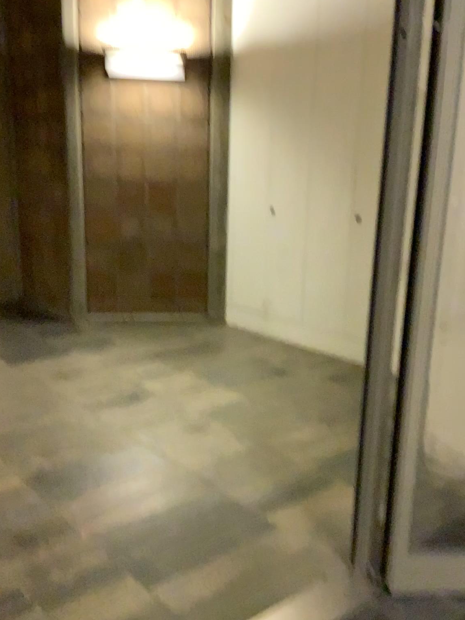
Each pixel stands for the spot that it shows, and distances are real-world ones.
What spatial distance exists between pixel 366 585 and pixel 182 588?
603 millimetres

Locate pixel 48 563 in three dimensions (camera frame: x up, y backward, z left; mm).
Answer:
(-859, -2197, 623)

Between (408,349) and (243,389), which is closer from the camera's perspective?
(408,349)

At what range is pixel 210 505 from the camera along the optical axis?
8.54ft

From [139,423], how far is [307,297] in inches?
78.2

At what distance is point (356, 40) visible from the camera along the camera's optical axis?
429 cm

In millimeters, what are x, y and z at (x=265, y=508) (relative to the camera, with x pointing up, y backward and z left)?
(-798, -2590, -132)

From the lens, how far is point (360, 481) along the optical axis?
215 centimetres

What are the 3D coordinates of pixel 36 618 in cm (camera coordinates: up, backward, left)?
(-91, -192, 58)

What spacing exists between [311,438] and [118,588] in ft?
4.79

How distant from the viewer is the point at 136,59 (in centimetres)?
489

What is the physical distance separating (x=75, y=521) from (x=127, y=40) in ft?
12.1

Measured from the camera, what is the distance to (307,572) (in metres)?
2.18

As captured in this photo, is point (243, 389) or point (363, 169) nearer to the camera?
point (243, 389)

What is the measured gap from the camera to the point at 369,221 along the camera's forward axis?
4365 millimetres

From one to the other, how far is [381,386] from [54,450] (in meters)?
1.73

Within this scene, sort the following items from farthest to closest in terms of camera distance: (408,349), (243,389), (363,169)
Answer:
1. (363,169)
2. (243,389)
3. (408,349)

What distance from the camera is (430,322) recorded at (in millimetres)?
1923

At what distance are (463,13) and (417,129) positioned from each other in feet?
3.56

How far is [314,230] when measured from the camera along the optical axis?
4814 millimetres

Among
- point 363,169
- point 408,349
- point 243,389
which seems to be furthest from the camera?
point 363,169

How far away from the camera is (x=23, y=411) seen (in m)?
3.55
